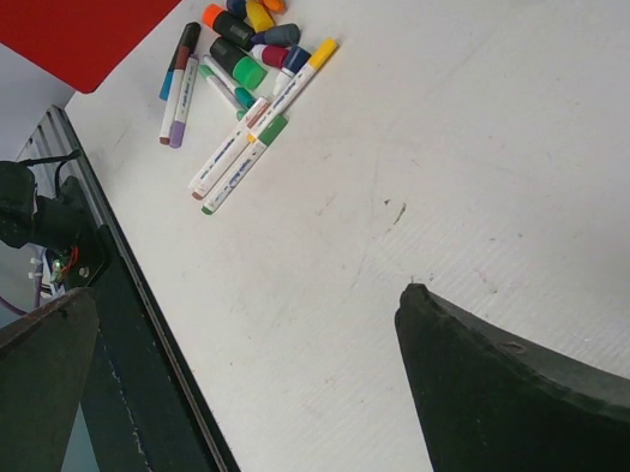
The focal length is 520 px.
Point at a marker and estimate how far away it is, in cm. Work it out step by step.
Position in the image: (209, 174)
Opposite edges: (192, 195), (268, 102)
Apparent size = sqrt((268 - 192)**2 + (195 - 102)**2) = 120 px
Actual size ~ 12.1 cm
Depth = focal length * actual size / apparent size = 520 * 12.1 / 120 = 52.4 cm
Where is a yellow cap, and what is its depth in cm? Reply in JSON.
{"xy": [329, 46], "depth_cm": 47.7}
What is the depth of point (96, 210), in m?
0.674
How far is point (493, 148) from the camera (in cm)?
35.6
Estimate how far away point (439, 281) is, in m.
0.353
